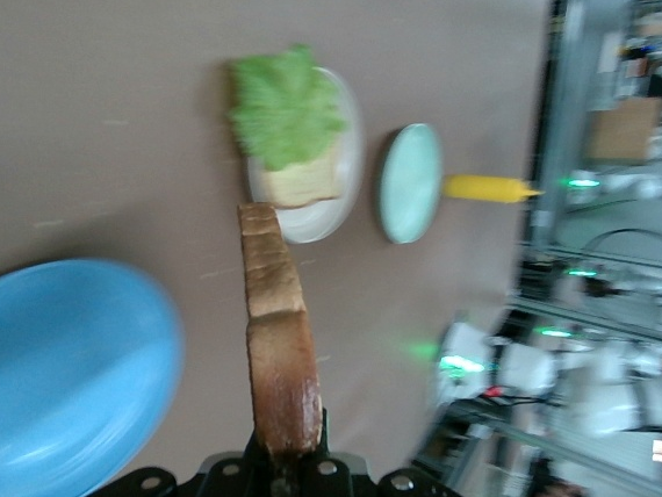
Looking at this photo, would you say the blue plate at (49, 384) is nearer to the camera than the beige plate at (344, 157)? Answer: yes
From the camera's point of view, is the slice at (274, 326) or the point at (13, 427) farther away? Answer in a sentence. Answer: Ranking the point at (13, 427) and the slice at (274, 326) by depth, the farther comes out as the point at (13, 427).
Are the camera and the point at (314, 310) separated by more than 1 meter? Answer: no
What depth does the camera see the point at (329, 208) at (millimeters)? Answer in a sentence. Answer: The point at (329, 208) appears at a camera distance of 593 millimeters.
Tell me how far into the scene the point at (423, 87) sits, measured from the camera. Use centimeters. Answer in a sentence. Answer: The range from the camera to the point at (423, 87) is 81.0 centimeters.
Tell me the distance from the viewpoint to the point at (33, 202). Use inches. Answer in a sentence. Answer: In camera coordinates, the point at (33, 202) has a depth of 12.2 inches.
